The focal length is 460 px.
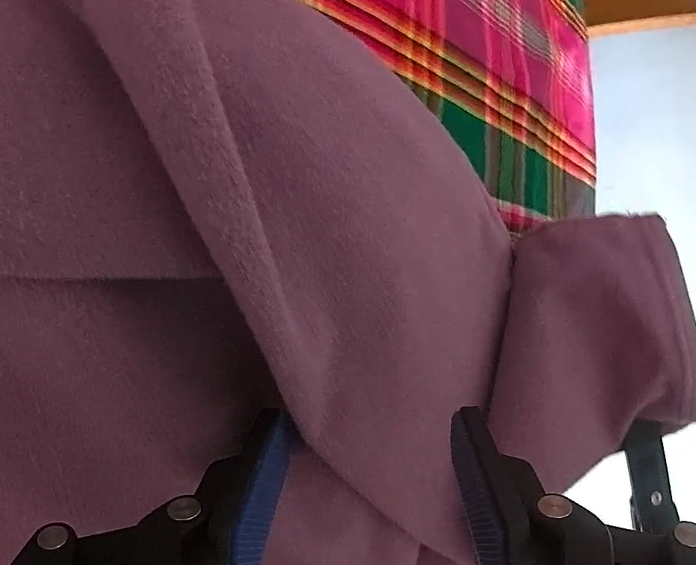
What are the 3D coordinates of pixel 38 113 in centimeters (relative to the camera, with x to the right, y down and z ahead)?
(-6.4, -3.5, 7.5)

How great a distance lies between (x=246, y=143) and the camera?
0.329 feet

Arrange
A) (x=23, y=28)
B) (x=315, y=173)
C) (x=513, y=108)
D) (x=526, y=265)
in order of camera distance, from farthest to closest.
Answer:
(x=513, y=108), (x=526, y=265), (x=315, y=173), (x=23, y=28)

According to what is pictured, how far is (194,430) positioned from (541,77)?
0.893 feet

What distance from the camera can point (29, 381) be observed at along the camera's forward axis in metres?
0.08

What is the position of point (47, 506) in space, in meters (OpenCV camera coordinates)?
(-0.071, 0.051, 0.081)

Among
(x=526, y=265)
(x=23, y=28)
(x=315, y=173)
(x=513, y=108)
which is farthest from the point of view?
(x=513, y=108)

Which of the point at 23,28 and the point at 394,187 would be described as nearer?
the point at 23,28

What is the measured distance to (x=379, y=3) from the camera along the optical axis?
0.16 meters

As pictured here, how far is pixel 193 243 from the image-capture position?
9.9cm

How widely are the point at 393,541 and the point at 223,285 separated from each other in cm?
12.2

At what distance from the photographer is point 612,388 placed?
174 millimetres

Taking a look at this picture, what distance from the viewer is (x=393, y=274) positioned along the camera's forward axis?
13.3 centimetres

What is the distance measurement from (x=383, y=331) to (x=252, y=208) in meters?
0.06

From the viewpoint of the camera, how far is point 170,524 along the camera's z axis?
7.3 cm

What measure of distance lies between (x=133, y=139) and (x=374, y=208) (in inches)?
2.61

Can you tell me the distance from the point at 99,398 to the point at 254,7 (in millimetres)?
99

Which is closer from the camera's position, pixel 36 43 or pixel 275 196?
pixel 36 43

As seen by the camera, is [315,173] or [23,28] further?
[315,173]

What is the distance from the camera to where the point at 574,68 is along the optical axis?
0.965ft

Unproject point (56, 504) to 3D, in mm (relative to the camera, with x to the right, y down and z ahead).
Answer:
(-69, 50, 83)

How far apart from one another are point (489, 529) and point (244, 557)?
48 mm

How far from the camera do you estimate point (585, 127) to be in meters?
0.31
